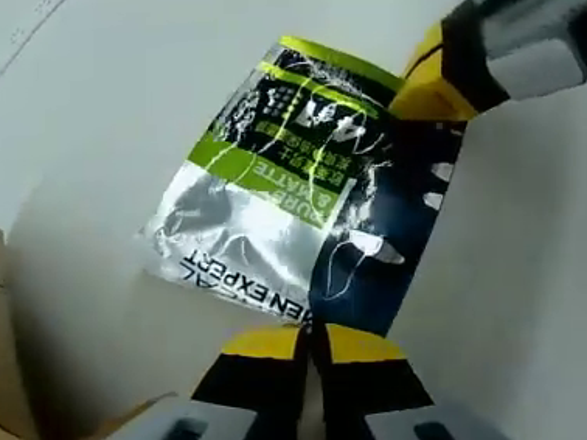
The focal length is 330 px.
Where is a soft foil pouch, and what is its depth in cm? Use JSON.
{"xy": [297, 212], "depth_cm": 14.4}
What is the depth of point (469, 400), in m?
0.113
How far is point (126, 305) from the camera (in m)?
0.128
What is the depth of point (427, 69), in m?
0.124
